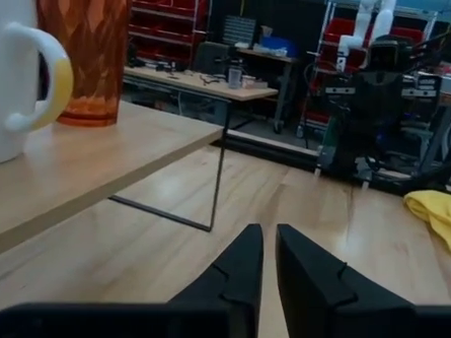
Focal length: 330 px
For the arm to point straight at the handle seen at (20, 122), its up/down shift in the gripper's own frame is 24 millimetres up.
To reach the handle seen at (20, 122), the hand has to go left.
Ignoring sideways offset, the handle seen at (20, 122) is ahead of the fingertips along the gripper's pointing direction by 105 millimetres.
